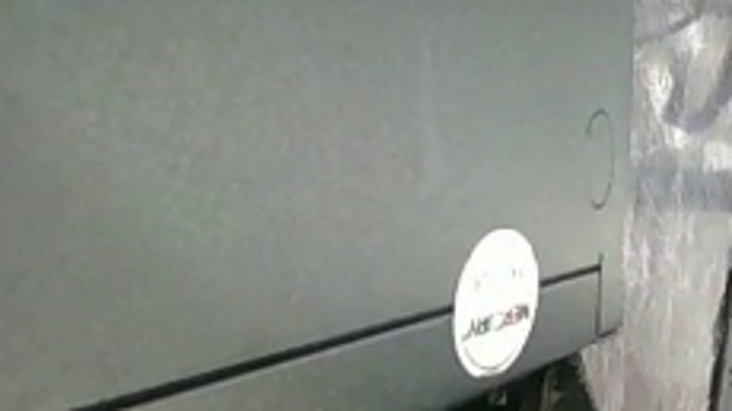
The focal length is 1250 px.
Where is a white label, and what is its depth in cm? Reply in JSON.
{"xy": [498, 278], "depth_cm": 10.9}
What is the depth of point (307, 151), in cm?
8.1
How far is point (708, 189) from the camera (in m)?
0.32
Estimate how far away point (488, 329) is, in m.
0.11
